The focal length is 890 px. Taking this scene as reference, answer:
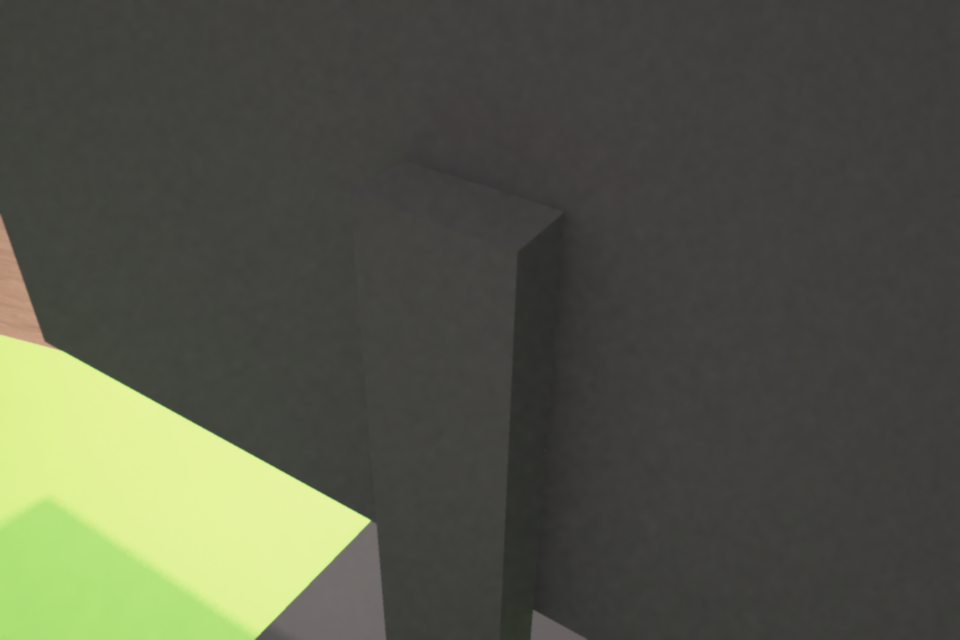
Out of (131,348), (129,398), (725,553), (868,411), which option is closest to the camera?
(868,411)

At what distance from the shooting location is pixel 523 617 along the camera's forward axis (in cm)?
34.0

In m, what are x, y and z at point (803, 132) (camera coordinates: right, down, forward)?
(0.072, -0.042, 0.197)

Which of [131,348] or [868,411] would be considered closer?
[868,411]

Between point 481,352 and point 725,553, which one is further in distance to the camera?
point 725,553

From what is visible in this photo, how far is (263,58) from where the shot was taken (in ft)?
0.919

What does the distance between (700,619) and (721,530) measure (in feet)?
0.145

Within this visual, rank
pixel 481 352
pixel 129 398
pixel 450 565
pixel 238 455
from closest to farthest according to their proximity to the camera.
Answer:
pixel 481 352 → pixel 450 565 → pixel 238 455 → pixel 129 398

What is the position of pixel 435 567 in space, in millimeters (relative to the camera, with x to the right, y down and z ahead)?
(-16, 90, 323)

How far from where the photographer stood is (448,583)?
324 mm

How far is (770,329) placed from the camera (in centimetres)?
22.7

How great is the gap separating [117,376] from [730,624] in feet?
1.052

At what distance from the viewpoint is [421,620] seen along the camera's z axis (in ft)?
1.145

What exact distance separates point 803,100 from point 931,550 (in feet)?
0.409

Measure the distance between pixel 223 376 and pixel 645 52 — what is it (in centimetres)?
25.5

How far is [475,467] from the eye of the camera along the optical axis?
280 mm

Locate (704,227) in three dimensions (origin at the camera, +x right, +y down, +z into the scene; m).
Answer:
(0.056, -0.023, 0.223)

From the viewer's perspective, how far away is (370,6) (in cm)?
24.7

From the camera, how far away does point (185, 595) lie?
472 mm

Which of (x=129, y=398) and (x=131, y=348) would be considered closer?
(x=131, y=348)

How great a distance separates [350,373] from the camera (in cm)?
33.9

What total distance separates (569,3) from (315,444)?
0.229 meters

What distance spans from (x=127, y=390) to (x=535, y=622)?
1.070 ft
